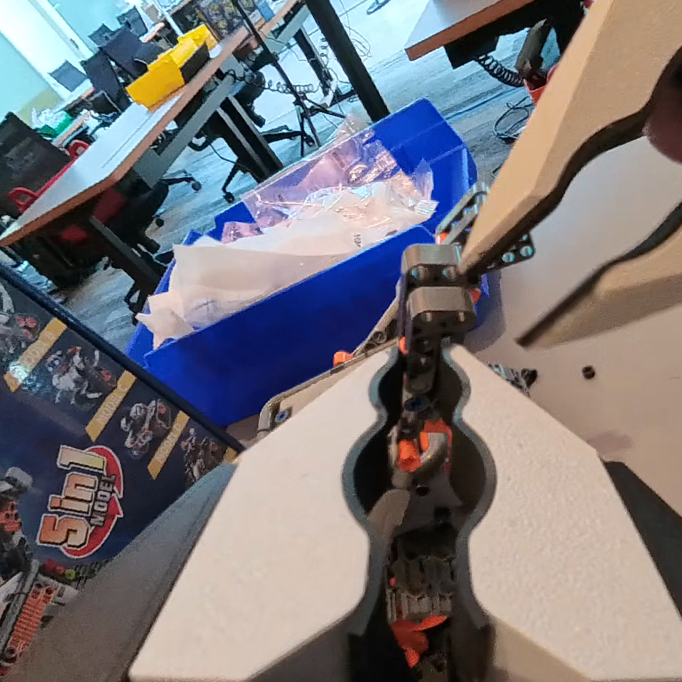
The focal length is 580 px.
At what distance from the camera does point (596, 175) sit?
0.479 metres

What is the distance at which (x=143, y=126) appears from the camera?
7.983 ft

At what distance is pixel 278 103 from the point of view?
4529mm

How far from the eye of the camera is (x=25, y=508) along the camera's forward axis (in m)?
0.316

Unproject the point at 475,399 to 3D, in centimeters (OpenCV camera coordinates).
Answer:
(2.7, 1.2, 10.7)

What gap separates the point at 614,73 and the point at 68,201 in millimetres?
2373

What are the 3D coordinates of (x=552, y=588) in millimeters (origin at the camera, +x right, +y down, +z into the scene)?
(27, 32, 66)

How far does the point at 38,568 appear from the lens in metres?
0.312

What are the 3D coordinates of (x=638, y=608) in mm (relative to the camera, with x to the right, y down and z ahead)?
(37, 33, 62)

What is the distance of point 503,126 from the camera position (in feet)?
8.200

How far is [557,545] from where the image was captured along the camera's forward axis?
0.073m

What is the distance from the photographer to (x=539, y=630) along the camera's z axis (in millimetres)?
61

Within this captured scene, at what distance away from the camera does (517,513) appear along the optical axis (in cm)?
7.9
